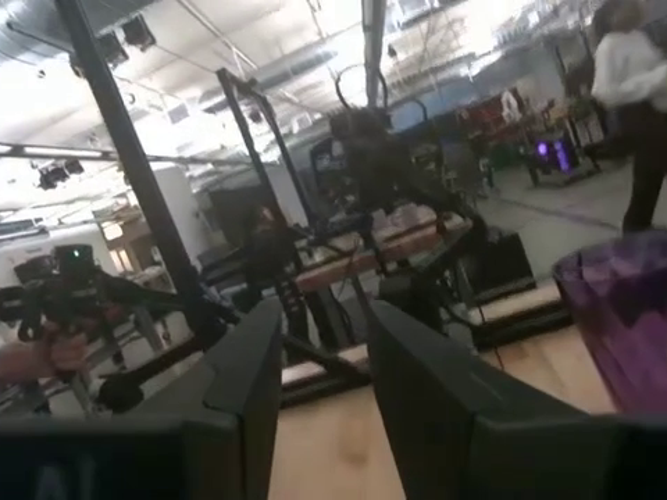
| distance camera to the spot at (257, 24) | 4.1 metres |
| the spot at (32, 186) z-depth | 4.7 metres |
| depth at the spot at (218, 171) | 5.0 metres |
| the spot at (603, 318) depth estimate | 0.3 metres |
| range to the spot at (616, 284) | 0.3 metres |
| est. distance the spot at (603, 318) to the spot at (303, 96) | 5.0 metres |
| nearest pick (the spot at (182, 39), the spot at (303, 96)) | the spot at (182, 39) |
